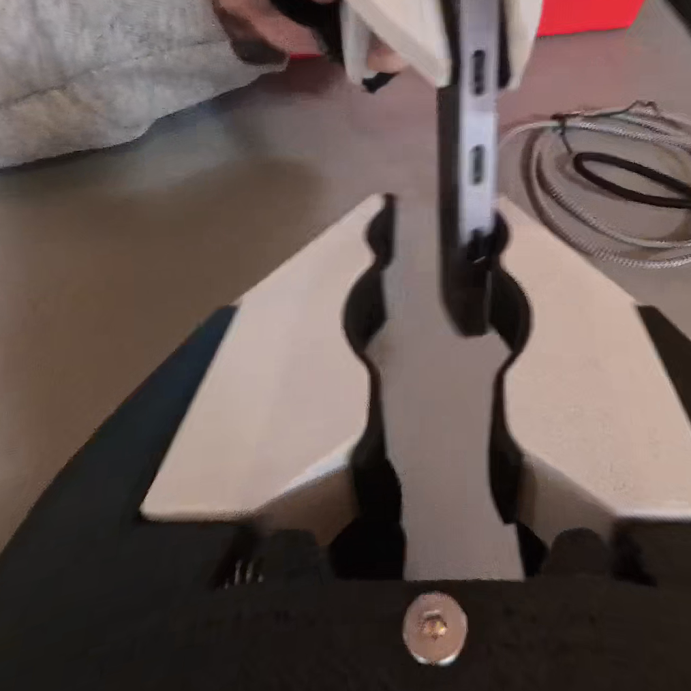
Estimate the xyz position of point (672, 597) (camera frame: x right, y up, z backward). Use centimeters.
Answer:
(3.2, -2.3, -5.3)

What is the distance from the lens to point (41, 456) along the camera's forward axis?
20.6 cm

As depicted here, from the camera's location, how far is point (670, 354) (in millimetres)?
79

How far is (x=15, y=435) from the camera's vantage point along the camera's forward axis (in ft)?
0.690

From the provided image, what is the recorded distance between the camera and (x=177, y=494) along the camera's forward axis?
7.5cm

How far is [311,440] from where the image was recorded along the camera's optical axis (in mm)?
77

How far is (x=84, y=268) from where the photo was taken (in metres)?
0.243

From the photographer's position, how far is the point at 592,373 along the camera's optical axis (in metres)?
0.078

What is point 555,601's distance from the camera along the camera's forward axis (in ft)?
0.178

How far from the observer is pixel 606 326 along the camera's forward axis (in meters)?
0.085
